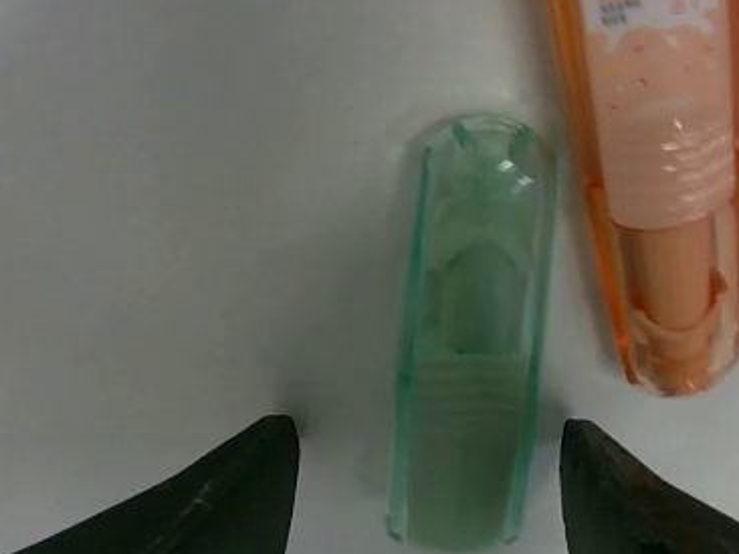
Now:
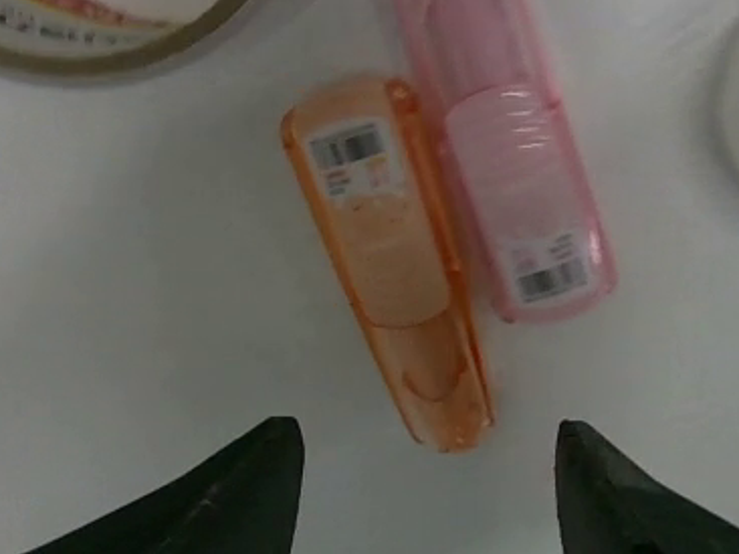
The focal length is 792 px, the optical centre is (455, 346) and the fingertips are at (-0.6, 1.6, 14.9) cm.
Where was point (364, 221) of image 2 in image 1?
[645, 69]
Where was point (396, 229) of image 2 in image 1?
[690, 83]
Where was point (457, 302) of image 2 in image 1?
[738, 193]
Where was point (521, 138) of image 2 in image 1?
out of view
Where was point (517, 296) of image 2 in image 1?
out of view
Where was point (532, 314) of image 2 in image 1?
out of view
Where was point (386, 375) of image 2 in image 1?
[612, 294]
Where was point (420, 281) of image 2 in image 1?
[703, 162]
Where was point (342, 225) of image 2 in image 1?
[608, 75]
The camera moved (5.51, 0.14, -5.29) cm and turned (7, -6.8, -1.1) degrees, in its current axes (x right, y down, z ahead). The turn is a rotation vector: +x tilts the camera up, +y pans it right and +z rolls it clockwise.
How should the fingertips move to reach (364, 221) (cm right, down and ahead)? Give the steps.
Match in image 1: (645, 69)
Lens distortion: small
With the camera's turn undone = (645, 69) rotated by (-7, 6.8, 1.1) degrees = (744, 170)
Parallax in x = 744 - 364 = 380 px
Pixels from centre = 744 - 455 = 289 px
Depth = (focal length * move right - pixels from centre * move ahead) / parallax = (792 * 5.51 - 289 * (-5.29)) / 380 = (4363.92 - (-1528.81)) / 380 = 5892.73 / 380 = 15.5 cm
Right of the camera = (x - centre x) * depth / focal length = (364 - 455) * 15.5 / 792 = -1.8 cm
Down from the camera = (y - centre y) * depth / focal length = (221 - 346) * 15.5 / 792 = -2.4 cm
From the fingertips = (right, down, depth) - fingertips = (-1.8, -2.4, 15.5) - (-0.6, 1.6, 14.9) = (-1.2, -4.0, 0.6) cm
If I closed now, would that point be between the fingertips? no
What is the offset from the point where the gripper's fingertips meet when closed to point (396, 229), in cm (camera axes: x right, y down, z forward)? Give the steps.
Match in image 1: (690, 83)
Lens distortion: small
With the camera's turn undone = (690, 83) rotated by (-7, 6.8, 1.1) degrees = (791, 183)
Parallax in x = 791 - 396 = 395 px
Pixels from centre = 791 - 455 = 336 px
Depth = (focal length * move right - pixels from centre * move ahead) / parallax = (792 * 5.51 - 336 * (-5.29)) / 395 = (4363.92 - (-1777.44)) / 395 = 6141.36 / 395 = 15.5 cm
Right of the camera = (x - centre x) * depth / focal length = (396 - 455) * 15.5 / 792 = -1.2 cm
Down from the camera = (y - centre y) * depth / focal length = (229 - 346) * 15.5 / 792 = -2.3 cm
From the fingertips = (right, down, depth) - fingertips = (-1.2, -2.3, 15.5) - (-0.6, 1.6, 14.9) = (-0.6, -3.9, 0.6) cm
If I closed now, would that point be between the fingertips? no
